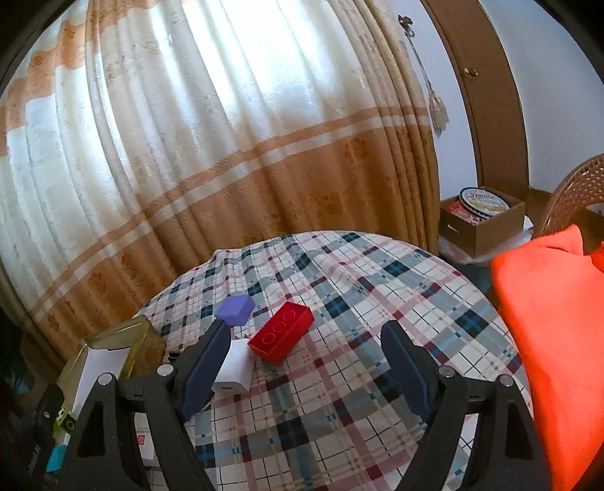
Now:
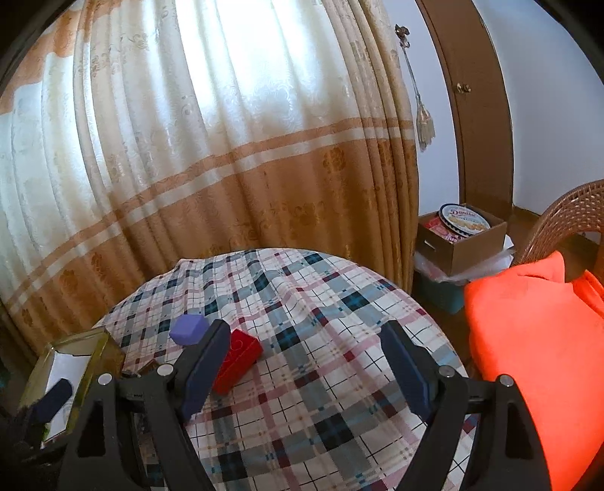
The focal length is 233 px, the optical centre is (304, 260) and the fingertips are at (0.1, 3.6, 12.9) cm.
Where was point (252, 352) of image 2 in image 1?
[304, 321]
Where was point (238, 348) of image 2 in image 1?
[290, 318]
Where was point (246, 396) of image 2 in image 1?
[302, 363]
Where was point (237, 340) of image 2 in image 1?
[288, 311]
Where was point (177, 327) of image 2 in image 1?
[222, 309]
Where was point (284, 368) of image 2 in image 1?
[336, 332]
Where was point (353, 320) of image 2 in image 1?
[397, 284]
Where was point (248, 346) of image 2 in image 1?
[301, 316]
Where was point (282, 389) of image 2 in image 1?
[337, 352]
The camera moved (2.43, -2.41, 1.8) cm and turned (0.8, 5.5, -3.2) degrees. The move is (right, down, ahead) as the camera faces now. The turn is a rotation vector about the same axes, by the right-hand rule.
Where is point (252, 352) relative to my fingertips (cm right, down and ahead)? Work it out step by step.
Match in image 1: (304, 321)
Lens distortion: too large to triangulate
Depth by eye: about 20.0 cm
Right of the camera: about -4.8 cm
Down from the camera: about 8.5 cm
From the fingertips = (right, down, depth) - fingertips = (-4.8, 8.5, 20.0) - (0.1, 3.6, 12.9) = (-4.9, 4.9, 7.1) cm
Between the fingers? no
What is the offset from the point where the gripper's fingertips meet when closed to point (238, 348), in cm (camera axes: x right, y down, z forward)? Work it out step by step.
Match in image 1: (290, 318)
Lens distortion: too large to triangulate
Depth by eye: about 19.8 cm
Right of the camera: about -6.1 cm
Down from the camera: about 8.1 cm
From the fingertips = (right, down, depth) - fingertips = (-6.1, 8.1, 19.8) - (0.1, 3.6, 12.9) = (-6.2, 4.5, 6.9) cm
Between the fingers? no
